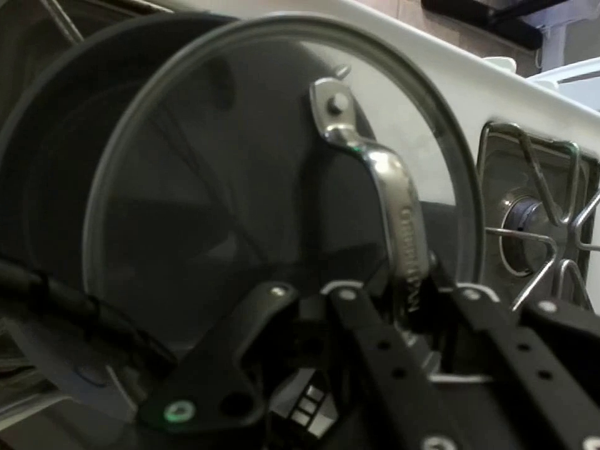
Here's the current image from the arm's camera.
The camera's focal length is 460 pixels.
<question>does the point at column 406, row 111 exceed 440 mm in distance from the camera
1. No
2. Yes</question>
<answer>1</answer>
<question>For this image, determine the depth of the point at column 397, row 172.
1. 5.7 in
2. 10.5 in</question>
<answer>1</answer>
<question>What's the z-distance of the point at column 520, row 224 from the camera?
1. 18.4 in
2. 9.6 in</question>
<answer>1</answer>
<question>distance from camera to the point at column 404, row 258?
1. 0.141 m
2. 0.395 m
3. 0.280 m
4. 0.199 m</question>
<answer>1</answer>
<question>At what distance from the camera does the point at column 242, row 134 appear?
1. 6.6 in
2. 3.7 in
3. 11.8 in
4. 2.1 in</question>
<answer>1</answer>
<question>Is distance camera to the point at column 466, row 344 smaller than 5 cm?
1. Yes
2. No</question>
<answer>2</answer>
